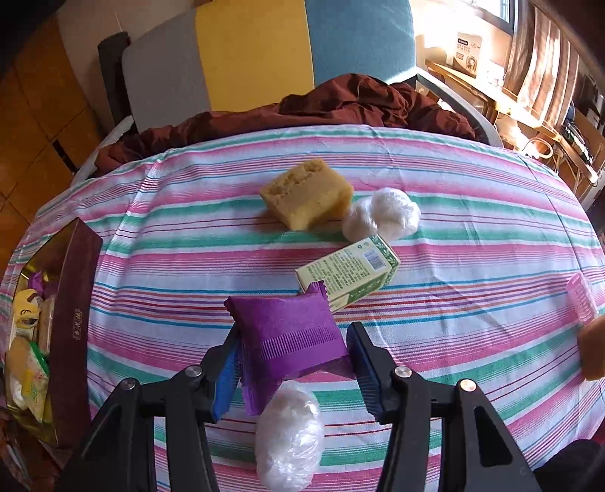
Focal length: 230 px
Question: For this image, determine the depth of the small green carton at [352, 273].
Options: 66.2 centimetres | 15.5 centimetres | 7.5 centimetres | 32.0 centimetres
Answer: 15.5 centimetres

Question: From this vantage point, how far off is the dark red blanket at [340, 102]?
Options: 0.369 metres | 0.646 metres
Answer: 0.369 metres

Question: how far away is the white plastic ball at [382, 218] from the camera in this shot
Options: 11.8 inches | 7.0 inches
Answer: 7.0 inches

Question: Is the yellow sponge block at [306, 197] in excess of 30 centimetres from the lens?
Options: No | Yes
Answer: No

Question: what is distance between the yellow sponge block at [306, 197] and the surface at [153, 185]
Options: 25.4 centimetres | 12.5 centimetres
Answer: 25.4 centimetres

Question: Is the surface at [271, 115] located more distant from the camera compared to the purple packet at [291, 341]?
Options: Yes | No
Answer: Yes

